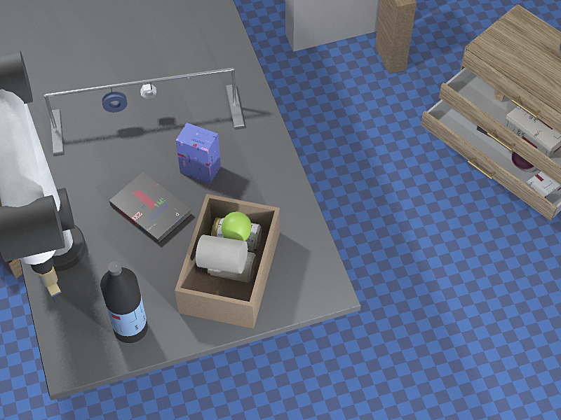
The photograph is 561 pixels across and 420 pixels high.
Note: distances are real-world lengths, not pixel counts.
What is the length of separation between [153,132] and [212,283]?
0.539 metres

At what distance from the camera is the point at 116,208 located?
2820mm

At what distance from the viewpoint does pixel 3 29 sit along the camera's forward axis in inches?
125.84

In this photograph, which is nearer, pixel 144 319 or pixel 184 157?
pixel 144 319

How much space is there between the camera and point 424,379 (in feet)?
11.542

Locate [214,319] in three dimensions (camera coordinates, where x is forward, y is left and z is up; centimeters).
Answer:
(263.3, 16.9, -28.2)

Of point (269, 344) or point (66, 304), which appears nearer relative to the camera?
point (66, 304)

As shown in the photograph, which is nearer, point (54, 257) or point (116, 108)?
point (54, 257)

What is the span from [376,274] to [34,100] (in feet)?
4.621

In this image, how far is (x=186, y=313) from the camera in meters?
2.641

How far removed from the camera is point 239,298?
2.671m

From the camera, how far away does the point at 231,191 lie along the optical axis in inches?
112.63

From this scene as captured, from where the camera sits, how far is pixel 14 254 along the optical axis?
6.449 feet

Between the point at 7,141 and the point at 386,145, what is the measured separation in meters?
2.281

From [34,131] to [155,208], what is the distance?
2.014ft

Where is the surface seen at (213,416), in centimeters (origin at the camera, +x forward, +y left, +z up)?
(344.1, 22.5, -69.6)

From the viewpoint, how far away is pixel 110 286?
2.395 meters
